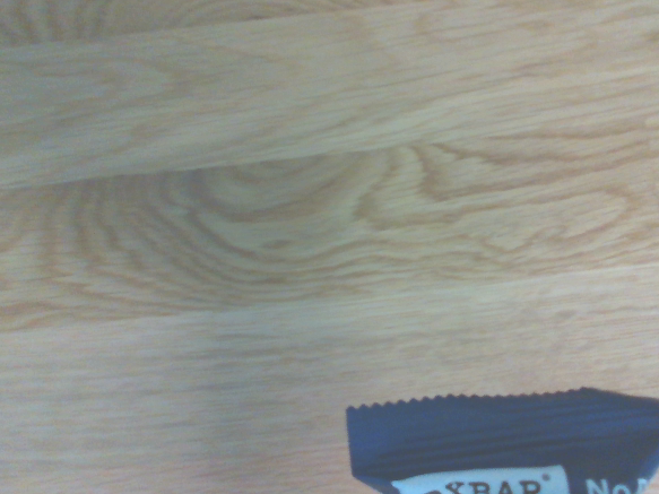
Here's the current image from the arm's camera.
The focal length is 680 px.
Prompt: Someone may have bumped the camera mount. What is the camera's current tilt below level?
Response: 86°

